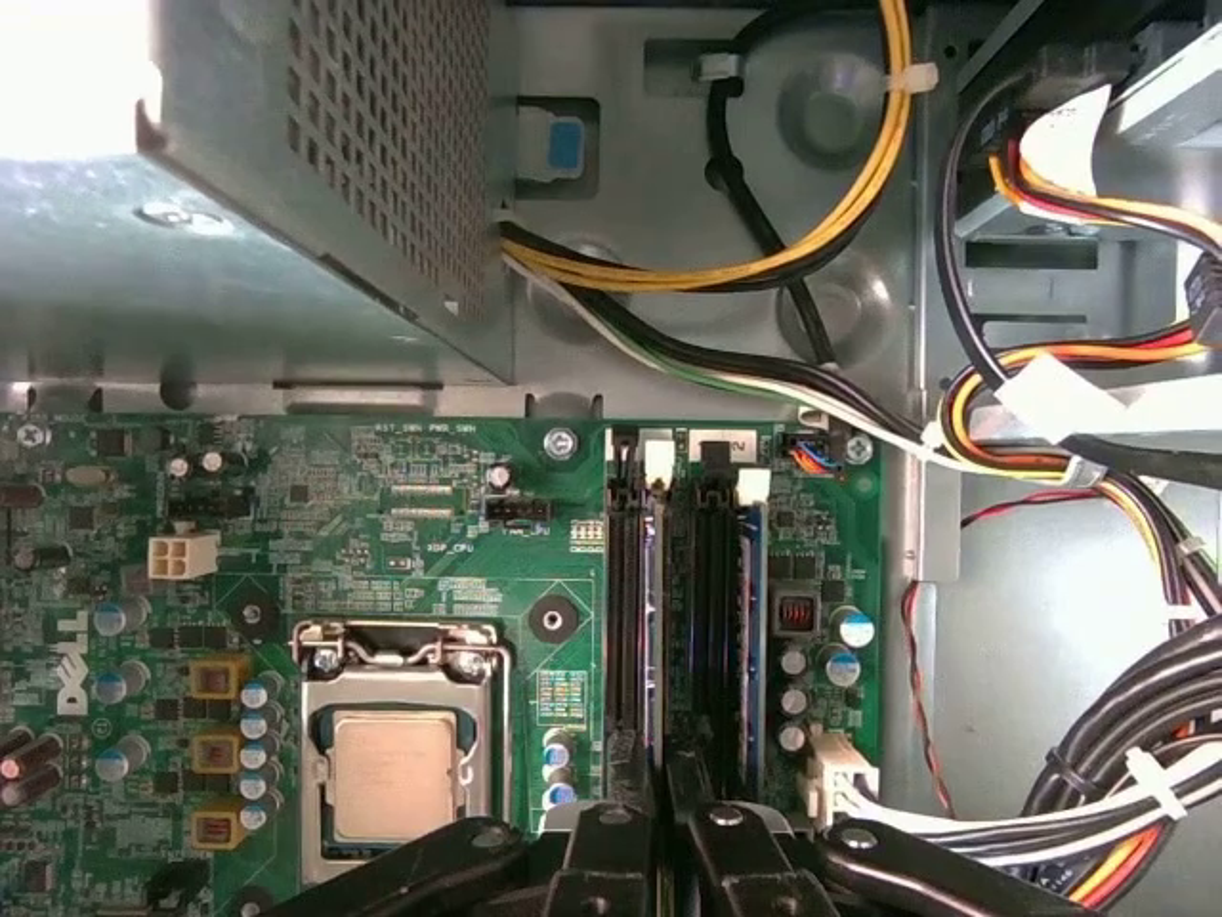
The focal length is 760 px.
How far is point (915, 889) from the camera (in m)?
0.09
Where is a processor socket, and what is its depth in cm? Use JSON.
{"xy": [392, 767], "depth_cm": 18.3}
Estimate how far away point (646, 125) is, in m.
0.20
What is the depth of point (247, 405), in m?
0.19
